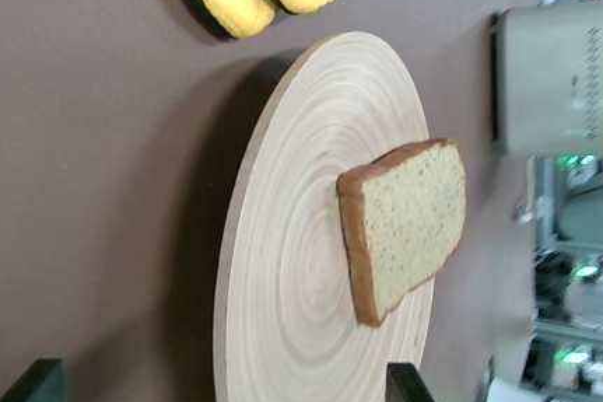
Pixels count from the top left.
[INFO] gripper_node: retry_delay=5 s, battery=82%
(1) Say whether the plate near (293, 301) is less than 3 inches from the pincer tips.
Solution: Nope.
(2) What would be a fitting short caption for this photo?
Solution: Slice of bread on a round plate
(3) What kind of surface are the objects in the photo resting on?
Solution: They are resting on a plain brownish tabletop.
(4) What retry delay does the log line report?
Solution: 5 s
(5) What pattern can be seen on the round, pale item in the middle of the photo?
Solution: Concentric rings
